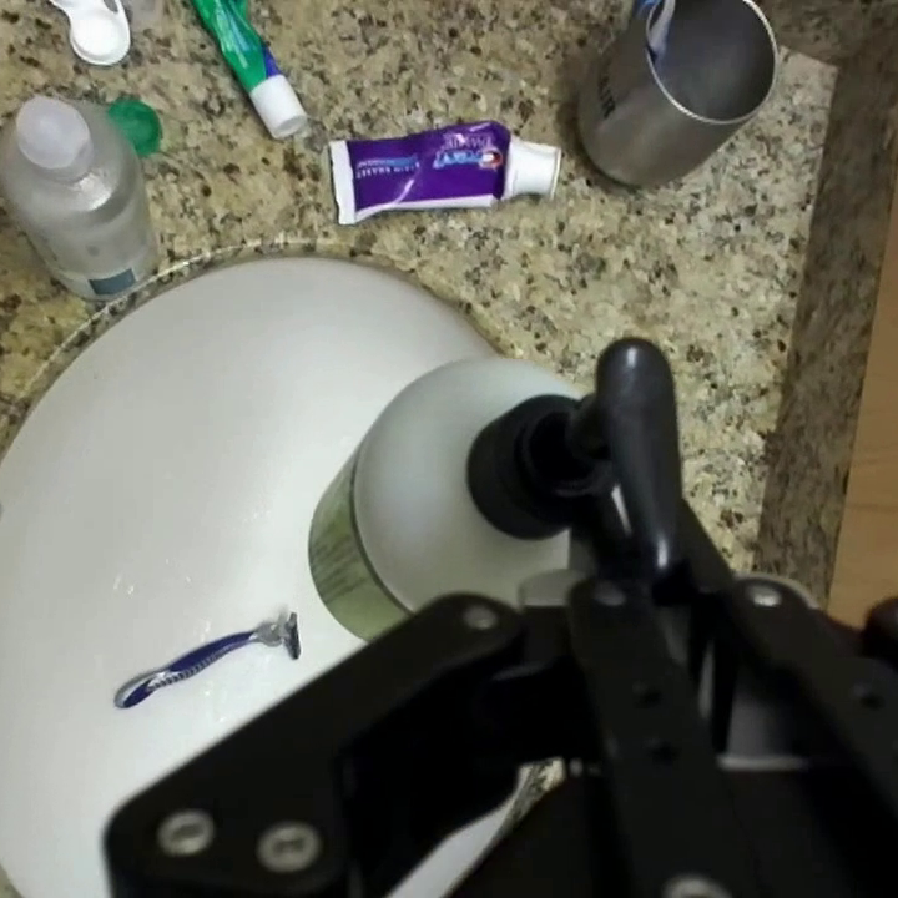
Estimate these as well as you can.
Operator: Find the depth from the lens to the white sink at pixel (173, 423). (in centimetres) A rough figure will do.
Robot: Roughly 52 cm
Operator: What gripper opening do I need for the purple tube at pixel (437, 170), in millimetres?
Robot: Roughly 45 mm
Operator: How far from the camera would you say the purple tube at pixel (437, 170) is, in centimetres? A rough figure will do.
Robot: Roughly 53 cm
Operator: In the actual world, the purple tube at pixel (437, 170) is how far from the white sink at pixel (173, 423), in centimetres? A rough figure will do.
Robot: Roughly 21 cm
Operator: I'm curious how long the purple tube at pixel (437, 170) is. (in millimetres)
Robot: Roughly 134 mm
